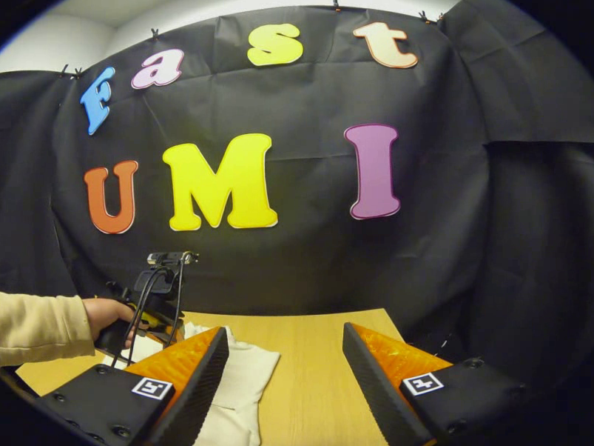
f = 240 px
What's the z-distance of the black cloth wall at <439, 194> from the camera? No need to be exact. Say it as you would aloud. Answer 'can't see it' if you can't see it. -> Seventy-two centimetres.
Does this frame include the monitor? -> No.
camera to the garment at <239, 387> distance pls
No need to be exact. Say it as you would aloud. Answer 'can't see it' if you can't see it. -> Forty-three centimetres.
